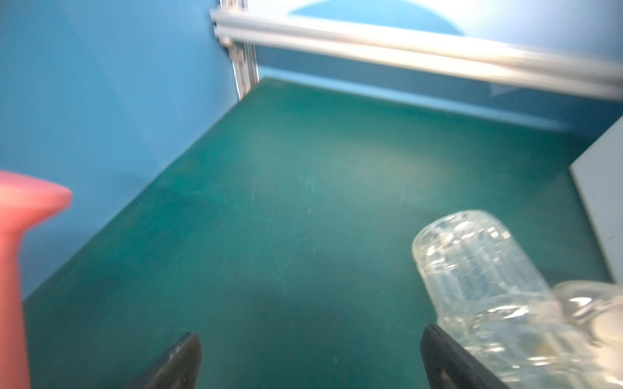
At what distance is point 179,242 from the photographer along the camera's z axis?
194 mm

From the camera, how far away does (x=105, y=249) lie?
18.8cm

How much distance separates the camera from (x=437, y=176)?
0.818 feet

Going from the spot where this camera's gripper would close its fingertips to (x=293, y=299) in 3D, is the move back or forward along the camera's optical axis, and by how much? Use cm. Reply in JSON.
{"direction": "forward", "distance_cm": 7.4}

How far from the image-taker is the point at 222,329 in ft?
0.508

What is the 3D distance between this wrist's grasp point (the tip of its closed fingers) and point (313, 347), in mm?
69

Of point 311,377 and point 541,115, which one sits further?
point 541,115

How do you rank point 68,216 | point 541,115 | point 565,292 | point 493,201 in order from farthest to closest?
point 541,115 → point 493,201 → point 68,216 → point 565,292

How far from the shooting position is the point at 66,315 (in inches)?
6.22

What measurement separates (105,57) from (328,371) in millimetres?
322

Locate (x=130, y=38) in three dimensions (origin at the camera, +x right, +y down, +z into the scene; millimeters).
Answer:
(-185, -163, 226)

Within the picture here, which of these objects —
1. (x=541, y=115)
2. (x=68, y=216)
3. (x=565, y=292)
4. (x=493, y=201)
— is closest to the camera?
(x=565, y=292)

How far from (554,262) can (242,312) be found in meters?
0.269

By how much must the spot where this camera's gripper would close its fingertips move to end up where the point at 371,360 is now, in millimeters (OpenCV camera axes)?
(43, 46, 52)

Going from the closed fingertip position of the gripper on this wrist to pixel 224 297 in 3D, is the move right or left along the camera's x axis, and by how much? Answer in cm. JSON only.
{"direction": "left", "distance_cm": 6.4}

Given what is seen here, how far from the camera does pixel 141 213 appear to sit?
0.212 meters

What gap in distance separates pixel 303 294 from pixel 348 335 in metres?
0.042

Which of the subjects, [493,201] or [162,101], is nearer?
[493,201]

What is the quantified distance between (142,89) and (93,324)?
224 millimetres

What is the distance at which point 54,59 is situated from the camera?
18.0 centimetres

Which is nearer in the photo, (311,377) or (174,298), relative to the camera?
(311,377)

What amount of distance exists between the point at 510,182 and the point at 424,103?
16.4 cm

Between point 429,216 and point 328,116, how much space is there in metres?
0.188

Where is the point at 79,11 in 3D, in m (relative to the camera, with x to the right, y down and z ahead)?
(-0.198, -0.158, 0.189)

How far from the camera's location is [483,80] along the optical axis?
27.3cm

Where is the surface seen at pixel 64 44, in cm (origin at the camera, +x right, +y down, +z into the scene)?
(-20.5, -12.8, 18.3)

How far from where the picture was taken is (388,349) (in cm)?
15.0
